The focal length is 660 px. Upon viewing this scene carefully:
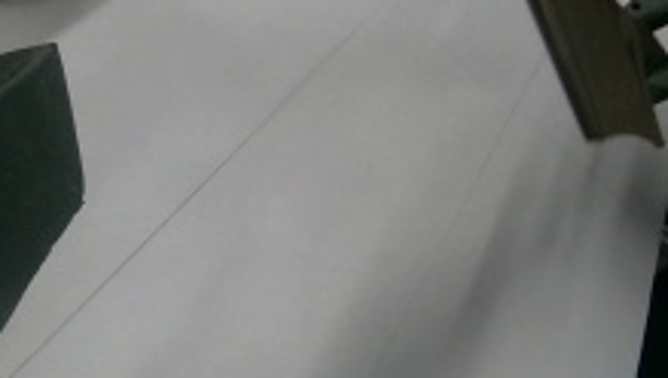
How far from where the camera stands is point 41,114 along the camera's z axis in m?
0.079

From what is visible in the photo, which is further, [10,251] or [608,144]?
[608,144]

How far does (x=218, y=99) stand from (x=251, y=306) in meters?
0.087

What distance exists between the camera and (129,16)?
0.272 metres

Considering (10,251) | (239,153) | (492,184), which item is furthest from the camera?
(492,184)

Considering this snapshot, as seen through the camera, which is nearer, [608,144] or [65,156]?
[65,156]

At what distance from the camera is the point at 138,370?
0.212 metres

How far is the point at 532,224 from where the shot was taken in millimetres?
319

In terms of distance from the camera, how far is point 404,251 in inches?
10.95

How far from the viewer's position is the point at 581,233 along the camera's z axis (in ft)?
1.088

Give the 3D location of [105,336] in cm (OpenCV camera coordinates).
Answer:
(-7.0, 4.5, 21.2)

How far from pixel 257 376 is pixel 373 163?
0.108m

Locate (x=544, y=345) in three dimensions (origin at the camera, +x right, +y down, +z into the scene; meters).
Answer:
(0.090, 0.067, 0.286)

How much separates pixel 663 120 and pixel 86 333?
1.222ft

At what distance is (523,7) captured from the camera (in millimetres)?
410

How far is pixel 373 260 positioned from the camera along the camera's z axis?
0.883ft

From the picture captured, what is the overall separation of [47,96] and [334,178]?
20.3cm

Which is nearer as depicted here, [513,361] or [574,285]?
[513,361]

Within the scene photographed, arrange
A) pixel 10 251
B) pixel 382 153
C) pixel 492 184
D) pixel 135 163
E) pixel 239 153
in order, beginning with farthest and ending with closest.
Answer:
pixel 492 184 → pixel 382 153 → pixel 239 153 → pixel 135 163 → pixel 10 251

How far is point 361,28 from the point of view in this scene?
33.1 cm

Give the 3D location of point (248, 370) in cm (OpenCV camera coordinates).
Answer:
(-2.8, 6.0, 22.7)

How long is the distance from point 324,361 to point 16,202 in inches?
6.99

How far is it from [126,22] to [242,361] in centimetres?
14.3
